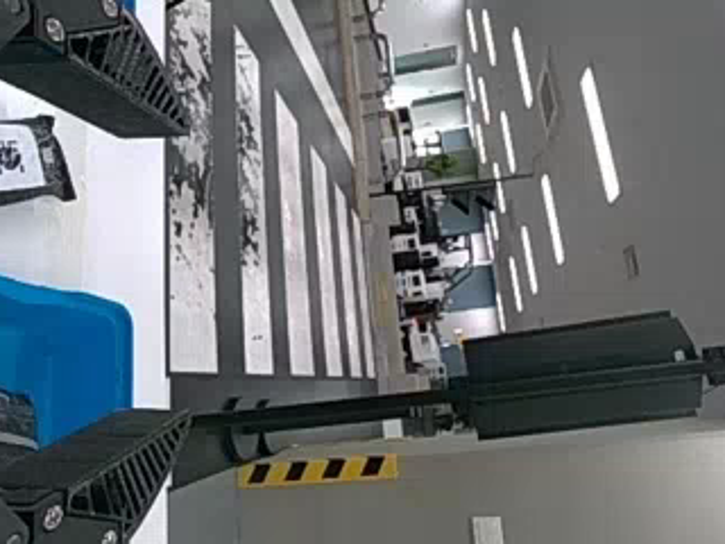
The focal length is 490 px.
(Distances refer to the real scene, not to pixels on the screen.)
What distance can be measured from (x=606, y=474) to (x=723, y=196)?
5.685ft

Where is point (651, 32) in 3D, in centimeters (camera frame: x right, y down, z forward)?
(198.8, -164.8, 332.6)

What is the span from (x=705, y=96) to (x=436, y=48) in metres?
6.760

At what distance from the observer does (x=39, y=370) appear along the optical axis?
0.465 metres

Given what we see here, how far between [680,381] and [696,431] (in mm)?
863

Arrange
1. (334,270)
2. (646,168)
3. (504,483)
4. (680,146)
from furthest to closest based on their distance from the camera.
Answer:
(334,270) > (646,168) > (680,146) > (504,483)

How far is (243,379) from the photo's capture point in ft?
8.760

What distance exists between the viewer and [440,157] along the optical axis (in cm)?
881.3

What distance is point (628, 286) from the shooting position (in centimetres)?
434.5

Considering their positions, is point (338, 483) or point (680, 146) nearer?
point (338, 483)

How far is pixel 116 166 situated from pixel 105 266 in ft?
0.453

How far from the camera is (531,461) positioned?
2.188 meters

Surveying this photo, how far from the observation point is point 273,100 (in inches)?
151.36

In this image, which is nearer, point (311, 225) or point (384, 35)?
point (311, 225)

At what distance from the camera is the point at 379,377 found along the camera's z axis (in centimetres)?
694.9

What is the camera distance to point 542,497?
2.145m

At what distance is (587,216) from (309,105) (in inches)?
124.98

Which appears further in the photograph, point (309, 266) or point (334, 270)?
point (334, 270)

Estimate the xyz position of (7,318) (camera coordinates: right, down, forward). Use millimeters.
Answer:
(-306, 40, 425)

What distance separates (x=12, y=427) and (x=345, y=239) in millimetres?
5612

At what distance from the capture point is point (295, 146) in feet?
14.125

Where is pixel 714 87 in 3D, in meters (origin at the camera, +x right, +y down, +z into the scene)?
(1.941, -1.020, 2.660)

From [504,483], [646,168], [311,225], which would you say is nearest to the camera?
[504,483]
